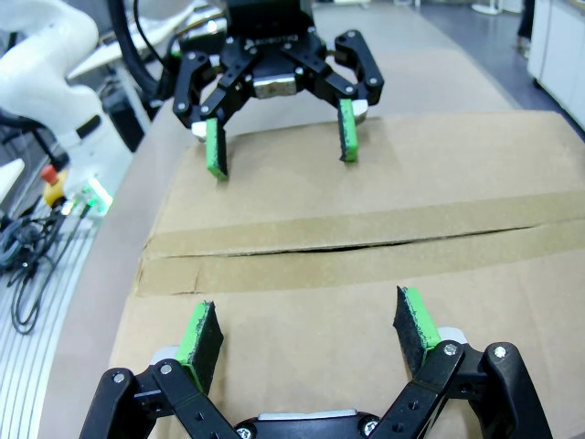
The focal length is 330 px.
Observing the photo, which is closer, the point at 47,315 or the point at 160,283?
the point at 160,283

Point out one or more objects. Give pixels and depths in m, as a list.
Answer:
- thin dark slit (340, 249): 0.177 m

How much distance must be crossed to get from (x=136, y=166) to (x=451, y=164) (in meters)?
0.426

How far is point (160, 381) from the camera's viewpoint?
0.287 ft

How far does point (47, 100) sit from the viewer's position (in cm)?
41.1

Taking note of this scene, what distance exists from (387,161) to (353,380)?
0.459ft

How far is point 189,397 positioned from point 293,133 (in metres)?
0.210

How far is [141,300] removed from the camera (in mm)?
173

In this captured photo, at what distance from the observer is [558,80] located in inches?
64.90

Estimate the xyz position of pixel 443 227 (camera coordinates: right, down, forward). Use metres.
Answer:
(0.082, 0.001, 0.169)

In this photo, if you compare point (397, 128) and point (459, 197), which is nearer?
point (459, 197)

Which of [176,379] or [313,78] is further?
[313,78]

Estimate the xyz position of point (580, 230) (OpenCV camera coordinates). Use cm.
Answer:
(17.4, 0.3, 14.7)

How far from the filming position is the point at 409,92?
0.462m

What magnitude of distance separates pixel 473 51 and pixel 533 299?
3088mm

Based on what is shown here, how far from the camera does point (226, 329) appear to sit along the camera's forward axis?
0.157 m

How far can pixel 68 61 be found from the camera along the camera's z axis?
0.438 metres

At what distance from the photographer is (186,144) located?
0.467 m
